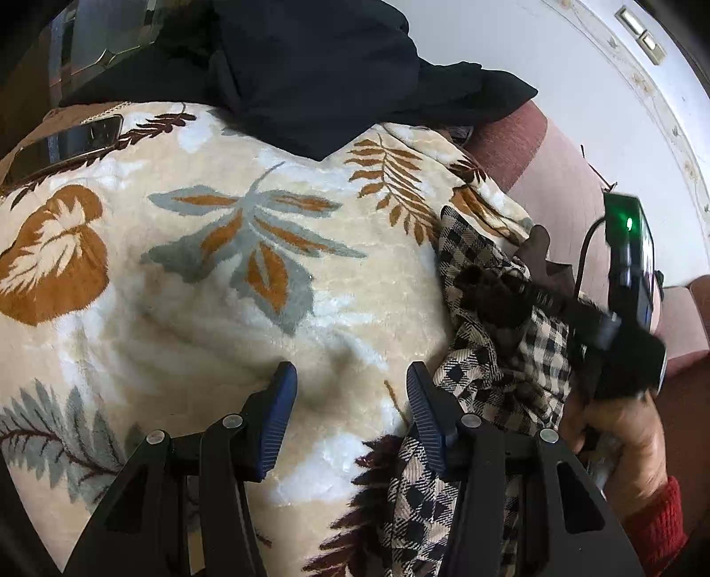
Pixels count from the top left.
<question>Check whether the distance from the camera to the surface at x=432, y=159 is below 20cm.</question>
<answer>nope</answer>
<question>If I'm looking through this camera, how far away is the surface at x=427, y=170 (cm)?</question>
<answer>approx. 31.5cm</answer>
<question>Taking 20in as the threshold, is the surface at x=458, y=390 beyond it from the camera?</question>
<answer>nope</answer>
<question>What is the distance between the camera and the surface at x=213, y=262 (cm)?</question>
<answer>approx. 15.0cm</answer>
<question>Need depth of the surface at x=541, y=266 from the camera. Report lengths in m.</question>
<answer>approx. 0.316m</answer>
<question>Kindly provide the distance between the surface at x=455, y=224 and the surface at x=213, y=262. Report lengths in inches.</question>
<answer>approx. 8.7in</answer>
